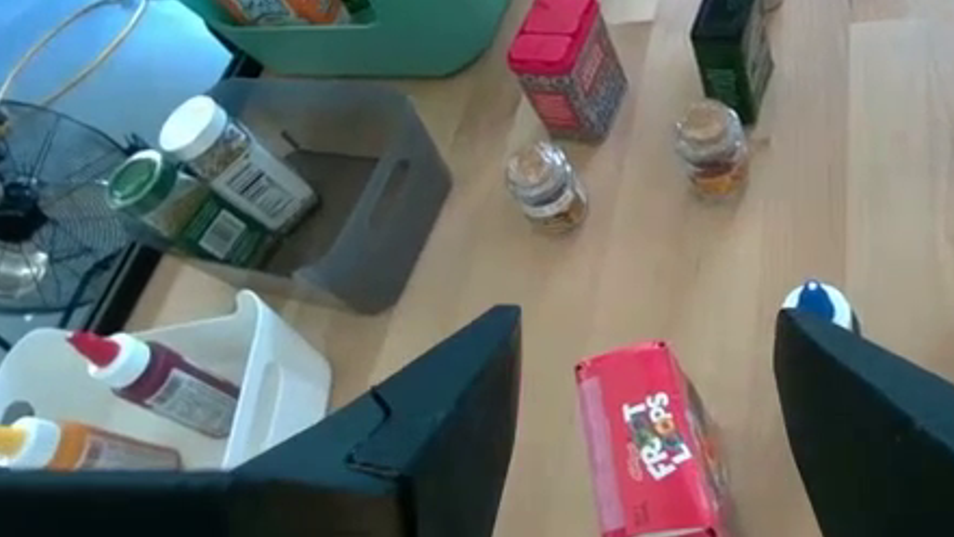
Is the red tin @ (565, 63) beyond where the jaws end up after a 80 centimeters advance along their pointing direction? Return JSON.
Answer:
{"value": false}
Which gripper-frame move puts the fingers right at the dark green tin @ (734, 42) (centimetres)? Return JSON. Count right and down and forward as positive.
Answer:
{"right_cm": 8, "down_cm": -1, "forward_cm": 31}
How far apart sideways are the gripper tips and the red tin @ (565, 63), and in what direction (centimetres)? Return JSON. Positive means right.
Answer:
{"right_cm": -2}
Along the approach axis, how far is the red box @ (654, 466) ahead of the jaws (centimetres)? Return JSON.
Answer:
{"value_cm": 10}
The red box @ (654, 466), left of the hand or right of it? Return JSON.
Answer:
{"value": "right"}
